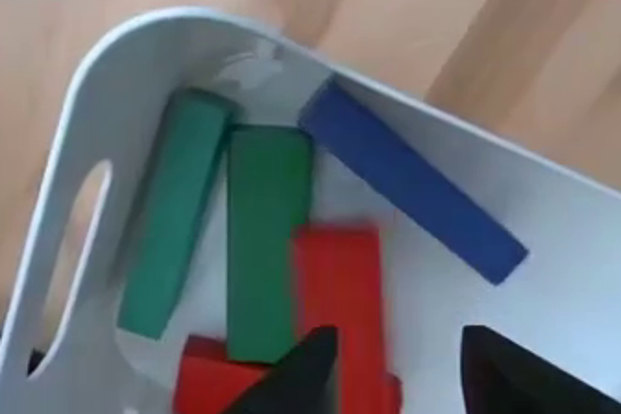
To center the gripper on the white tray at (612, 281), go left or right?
right
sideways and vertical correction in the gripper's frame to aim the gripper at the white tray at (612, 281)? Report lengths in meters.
0.085 m right, 0.025 m down
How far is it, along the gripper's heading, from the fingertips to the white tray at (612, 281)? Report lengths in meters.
0.096 m
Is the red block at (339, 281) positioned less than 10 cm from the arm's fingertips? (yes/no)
yes
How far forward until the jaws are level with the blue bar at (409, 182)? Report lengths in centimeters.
6.3 cm
